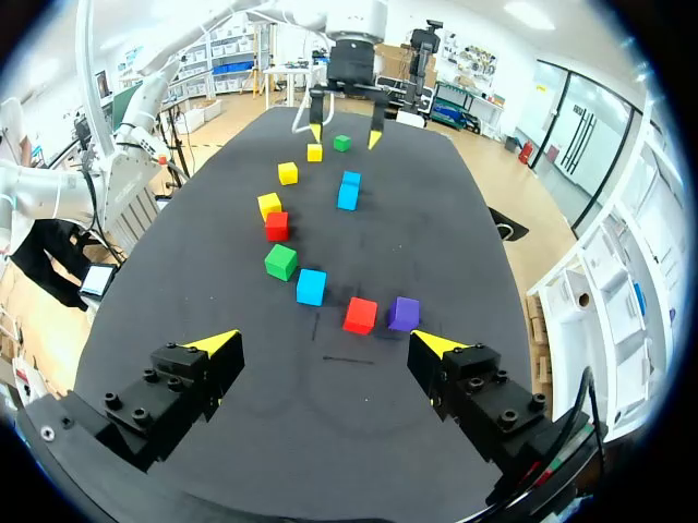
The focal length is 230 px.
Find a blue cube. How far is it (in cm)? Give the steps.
Location: (311, 282)
Edge pixels: (307, 304), (313, 270)
Span in the image = √((313 - 307)² + (304 - 270)²) = 35 px
Actual span ≈ 4.1 cm
Distance from the camera = focal length × actual span / span in the image = 230 × 4.1 / 35 = 26.9 cm
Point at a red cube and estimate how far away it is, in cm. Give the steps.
Location: (362, 311)
Edge pixels: (347, 313), (376, 320)
Span in the image = √((376 - 347)² + (320 - 313)²) = 30 px
Actual span ≈ 3.2 cm
Distance from the camera = focal length × actual span / span in the image = 230 × 3.2 / 30 = 24.5 cm
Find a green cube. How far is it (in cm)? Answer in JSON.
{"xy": [281, 258], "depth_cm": 27.5}
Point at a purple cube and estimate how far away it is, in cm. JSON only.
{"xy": [404, 318], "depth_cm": 24.0}
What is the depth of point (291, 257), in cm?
27.6
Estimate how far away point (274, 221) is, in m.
0.312
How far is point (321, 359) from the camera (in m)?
0.232
